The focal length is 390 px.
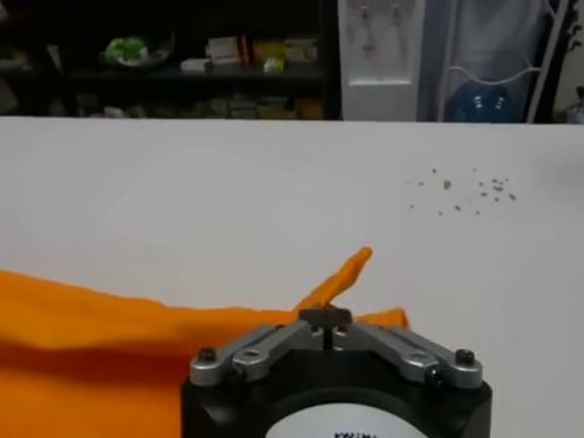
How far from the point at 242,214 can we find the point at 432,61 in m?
1.57

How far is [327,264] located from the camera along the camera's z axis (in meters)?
0.38

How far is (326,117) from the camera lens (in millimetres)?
1905

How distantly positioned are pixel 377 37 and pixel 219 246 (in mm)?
1263

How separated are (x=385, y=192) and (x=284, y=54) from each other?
1497 millimetres

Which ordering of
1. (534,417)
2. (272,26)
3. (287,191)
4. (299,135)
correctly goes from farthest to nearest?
(272,26)
(299,135)
(287,191)
(534,417)

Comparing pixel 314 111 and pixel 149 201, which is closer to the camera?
pixel 149 201

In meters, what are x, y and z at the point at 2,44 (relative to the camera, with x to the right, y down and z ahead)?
(-1.664, -1.004, 2.285)

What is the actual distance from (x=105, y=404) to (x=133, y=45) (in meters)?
1.87

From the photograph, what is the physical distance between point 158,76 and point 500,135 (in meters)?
1.66

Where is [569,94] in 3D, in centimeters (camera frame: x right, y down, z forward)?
(118.7, -53.2, 161.6)

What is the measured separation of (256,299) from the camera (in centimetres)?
36.1

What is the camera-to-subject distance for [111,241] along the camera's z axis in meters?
0.45

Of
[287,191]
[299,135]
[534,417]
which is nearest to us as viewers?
[534,417]

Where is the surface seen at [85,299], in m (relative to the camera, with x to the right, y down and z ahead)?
(-0.171, 0.066, 0.326)

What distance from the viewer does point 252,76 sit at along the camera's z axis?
1.69 metres

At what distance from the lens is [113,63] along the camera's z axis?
1.89 m

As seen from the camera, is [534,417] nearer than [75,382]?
Yes

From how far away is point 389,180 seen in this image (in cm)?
47.3

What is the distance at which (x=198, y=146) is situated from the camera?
595 mm

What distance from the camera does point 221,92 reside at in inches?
81.08

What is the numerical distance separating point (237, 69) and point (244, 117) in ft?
0.93
